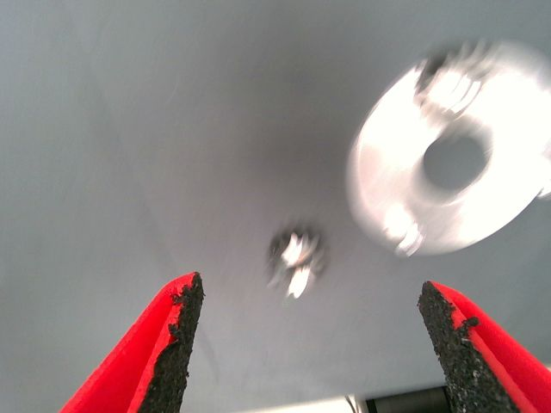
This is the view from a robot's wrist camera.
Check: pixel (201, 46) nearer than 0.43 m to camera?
yes
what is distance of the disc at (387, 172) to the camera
0.215 m
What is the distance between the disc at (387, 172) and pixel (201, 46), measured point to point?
0.134 m
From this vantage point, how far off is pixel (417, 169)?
0.216 m
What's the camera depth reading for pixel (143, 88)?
0.189 m
